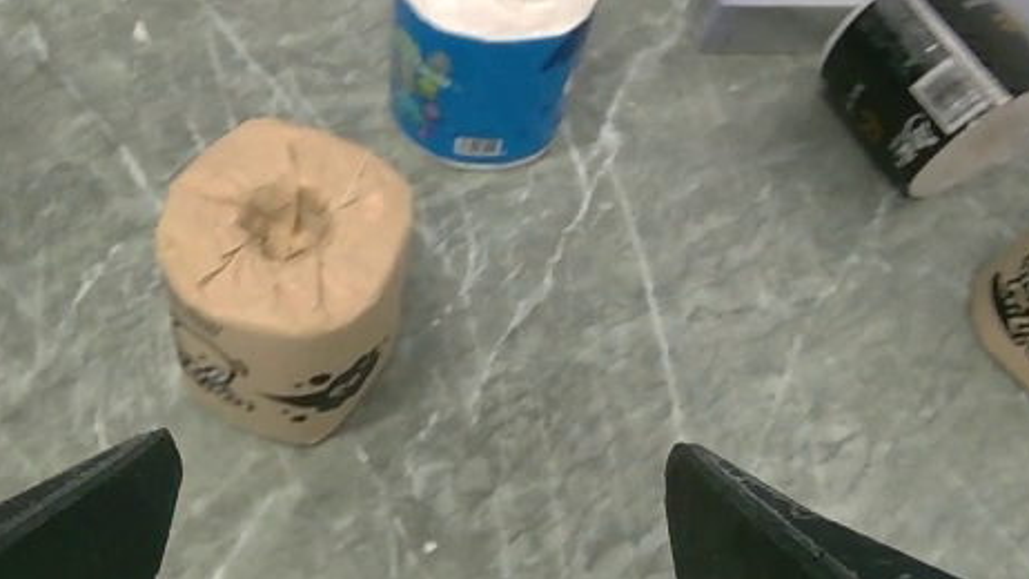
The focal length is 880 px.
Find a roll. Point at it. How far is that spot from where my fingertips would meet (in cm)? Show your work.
Where the fingertips would meet: pixel (416, 461), depth: about 14.9 cm
Roll: pixel (283, 230), depth: about 36.0 cm
Ahead = object depth - fingertip depth = 36.0 - 14.9 = 21.1 cm
Right of the fingertips: about -6.3 cm
Down from the fingertips: about -7.0 cm
Total distance = sqrt(ahead^2 + right^2 + down^2) = sqrt(21.1^2 + (-6.3)^2 + (-7.0)^2) = 23.1 cm
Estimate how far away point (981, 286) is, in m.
0.51
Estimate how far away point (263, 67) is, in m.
0.53
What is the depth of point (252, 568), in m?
0.40
